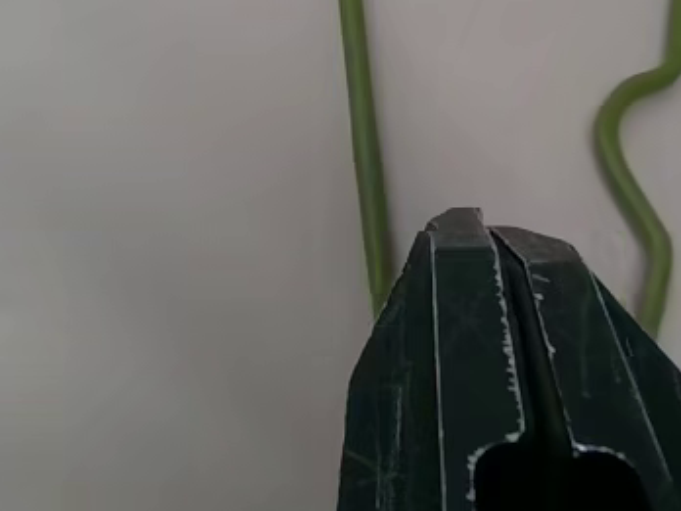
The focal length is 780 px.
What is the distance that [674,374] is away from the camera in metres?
0.064

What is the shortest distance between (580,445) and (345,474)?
0.019 m

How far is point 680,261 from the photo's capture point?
12.1 cm

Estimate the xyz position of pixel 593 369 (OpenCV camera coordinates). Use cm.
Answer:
(2.1, 0.9, 6.3)

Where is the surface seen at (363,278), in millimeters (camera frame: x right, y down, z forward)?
(4, 3, 109)

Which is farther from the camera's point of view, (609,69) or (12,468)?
(609,69)

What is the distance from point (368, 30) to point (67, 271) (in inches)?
2.25

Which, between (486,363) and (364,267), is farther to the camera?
(364,267)

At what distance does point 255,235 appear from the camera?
0.352 feet

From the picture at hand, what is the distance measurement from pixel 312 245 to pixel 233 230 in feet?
0.035

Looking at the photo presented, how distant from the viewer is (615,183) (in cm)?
12.2

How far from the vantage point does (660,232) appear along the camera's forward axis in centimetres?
12.2

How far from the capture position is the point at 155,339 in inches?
3.98

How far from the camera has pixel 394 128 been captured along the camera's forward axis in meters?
0.117

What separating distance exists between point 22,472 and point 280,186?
0.154ft

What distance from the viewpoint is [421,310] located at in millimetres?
70

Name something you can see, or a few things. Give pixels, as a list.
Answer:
- thin wire hanger [351,24]
